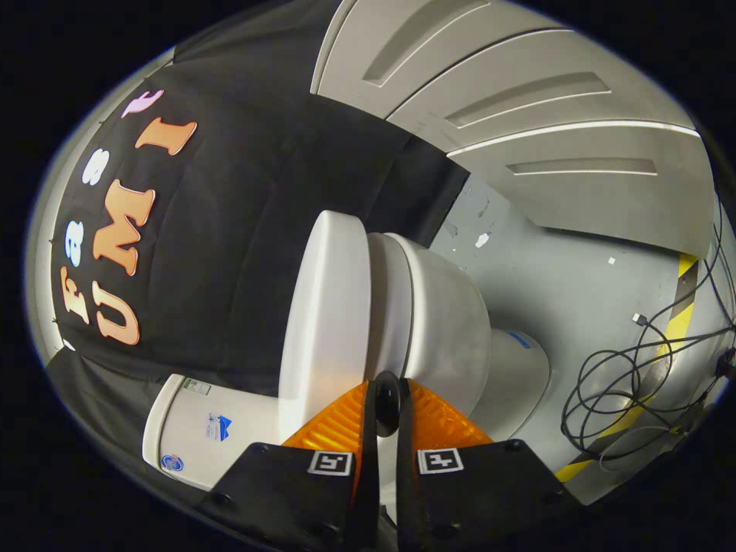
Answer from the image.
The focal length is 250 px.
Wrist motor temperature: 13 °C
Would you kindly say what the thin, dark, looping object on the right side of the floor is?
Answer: It is a tangled black cable.
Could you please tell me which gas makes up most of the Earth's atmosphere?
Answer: Nitrogen
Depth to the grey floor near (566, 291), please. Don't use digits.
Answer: forty centimetres
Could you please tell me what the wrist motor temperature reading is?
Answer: The wrist motor temperature is 13 °C.
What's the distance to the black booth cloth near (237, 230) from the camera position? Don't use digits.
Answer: seventy-eight centimetres
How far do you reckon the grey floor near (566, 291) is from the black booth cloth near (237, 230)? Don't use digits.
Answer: ninety-seven centimetres
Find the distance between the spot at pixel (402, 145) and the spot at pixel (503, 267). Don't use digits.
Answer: sixty-three centimetres
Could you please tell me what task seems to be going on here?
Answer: Handling a toilet seat or lid
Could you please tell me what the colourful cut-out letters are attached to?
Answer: The letters are on the black cloth hanging at the back.
